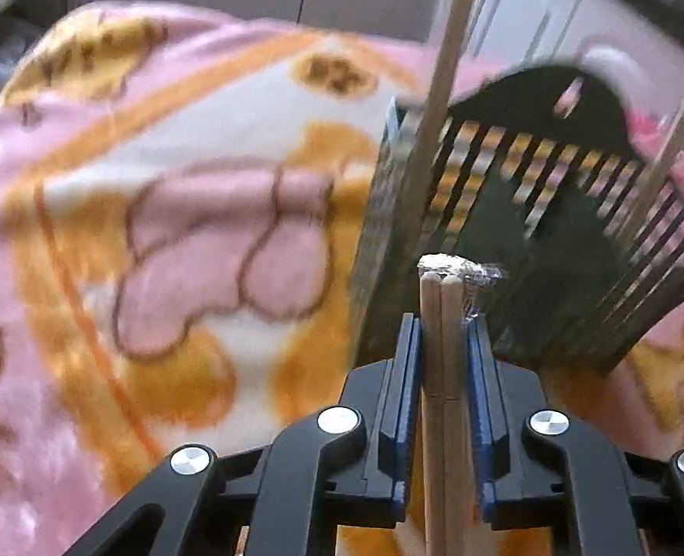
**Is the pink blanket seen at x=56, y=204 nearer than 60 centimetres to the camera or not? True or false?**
True

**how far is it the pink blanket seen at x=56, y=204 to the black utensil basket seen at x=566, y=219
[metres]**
Measured point to point, the pink blanket seen at x=56, y=204 and the black utensil basket seen at x=566, y=219 are 0.325 metres apart.

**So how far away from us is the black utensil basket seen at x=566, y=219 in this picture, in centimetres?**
From where the picture was taken, the black utensil basket seen at x=566, y=219 is about 23.8 centimetres away.

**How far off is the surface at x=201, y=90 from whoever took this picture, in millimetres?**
The camera sees the surface at x=201, y=90 at a depth of 400 millimetres.

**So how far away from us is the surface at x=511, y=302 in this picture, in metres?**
Seen from the camera, the surface at x=511, y=302 lies at a depth of 0.212 metres.

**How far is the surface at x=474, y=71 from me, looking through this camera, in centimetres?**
Relative to the camera, the surface at x=474, y=71 sits at a depth of 53.3 centimetres.

